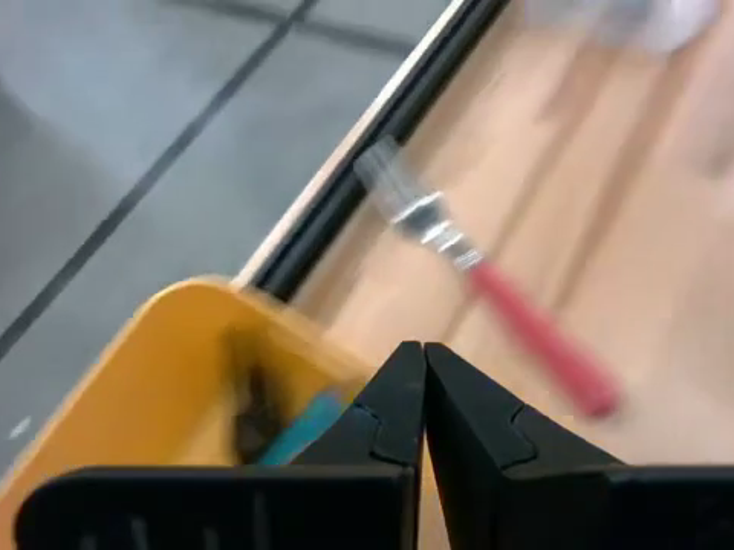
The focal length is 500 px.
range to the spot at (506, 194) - 29 centimetres
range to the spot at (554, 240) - 27 centimetres
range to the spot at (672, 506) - 3 centimetres
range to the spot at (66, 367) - 146 centimetres
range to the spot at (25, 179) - 194 centimetres
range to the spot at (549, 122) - 31 centimetres
